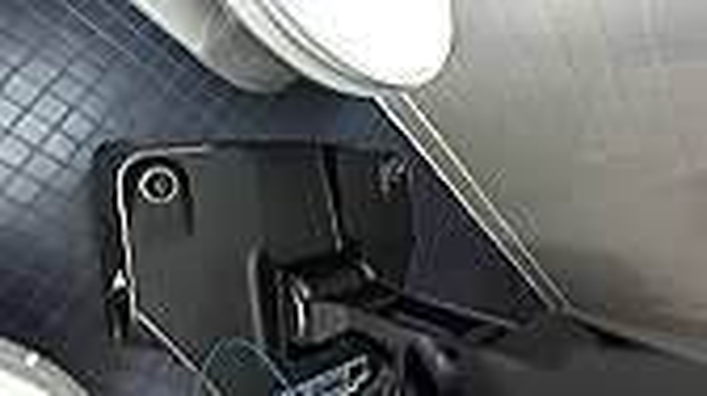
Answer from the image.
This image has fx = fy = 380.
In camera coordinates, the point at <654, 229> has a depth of 118 centimeters.
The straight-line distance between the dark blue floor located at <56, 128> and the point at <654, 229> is 162 centimeters.
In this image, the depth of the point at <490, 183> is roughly 142 centimeters.
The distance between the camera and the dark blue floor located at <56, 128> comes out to 74 centimeters.
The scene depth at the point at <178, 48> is 87 centimeters.
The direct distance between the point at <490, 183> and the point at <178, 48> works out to 111 centimeters.
